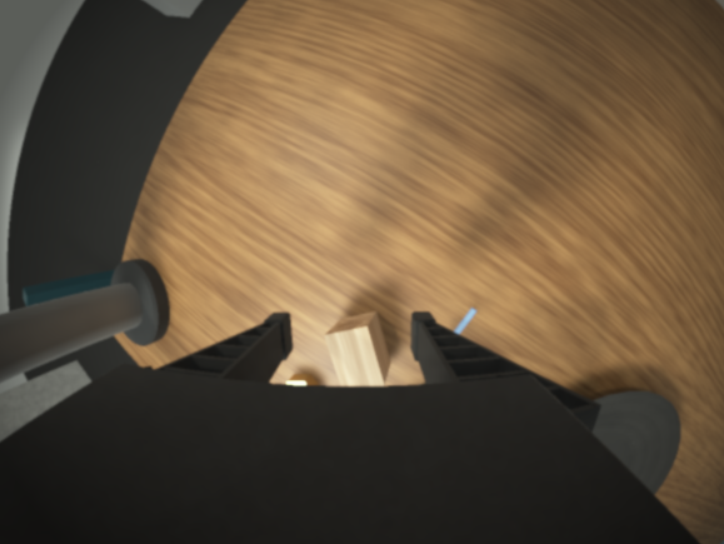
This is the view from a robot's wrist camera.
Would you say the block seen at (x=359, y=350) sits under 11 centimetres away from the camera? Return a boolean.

False

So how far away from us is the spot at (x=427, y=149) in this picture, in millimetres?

190 millimetres

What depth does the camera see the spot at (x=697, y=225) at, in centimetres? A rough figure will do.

14 centimetres

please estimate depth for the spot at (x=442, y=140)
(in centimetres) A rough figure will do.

19 centimetres

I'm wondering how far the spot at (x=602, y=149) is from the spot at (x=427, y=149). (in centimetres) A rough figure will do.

14 centimetres

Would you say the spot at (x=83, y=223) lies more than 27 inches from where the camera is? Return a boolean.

True

